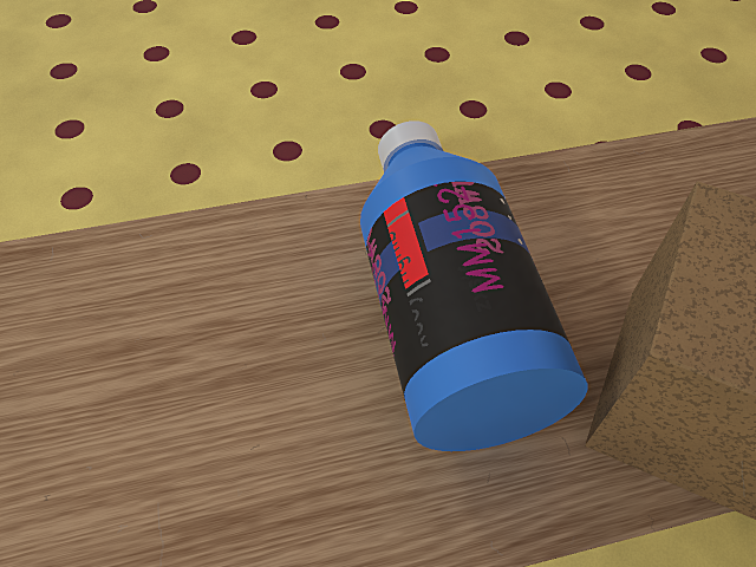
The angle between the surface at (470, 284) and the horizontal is 7°.
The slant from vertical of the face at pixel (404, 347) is 21°.
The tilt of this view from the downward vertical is 36°.
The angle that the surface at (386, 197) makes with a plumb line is 45°.
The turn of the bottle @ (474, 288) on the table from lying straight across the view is 78°.
